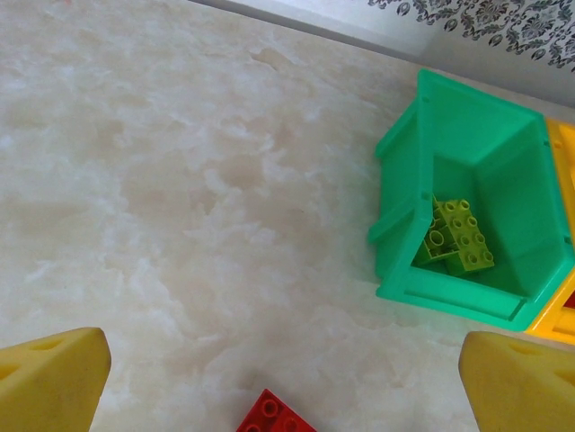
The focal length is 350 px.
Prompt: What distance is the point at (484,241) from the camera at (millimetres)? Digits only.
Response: 297

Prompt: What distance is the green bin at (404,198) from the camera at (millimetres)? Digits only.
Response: 261

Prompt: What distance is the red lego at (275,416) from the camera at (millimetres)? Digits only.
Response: 209

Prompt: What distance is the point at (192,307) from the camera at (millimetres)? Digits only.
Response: 243

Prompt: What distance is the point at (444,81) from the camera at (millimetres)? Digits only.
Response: 287

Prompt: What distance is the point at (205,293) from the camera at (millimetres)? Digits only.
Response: 248

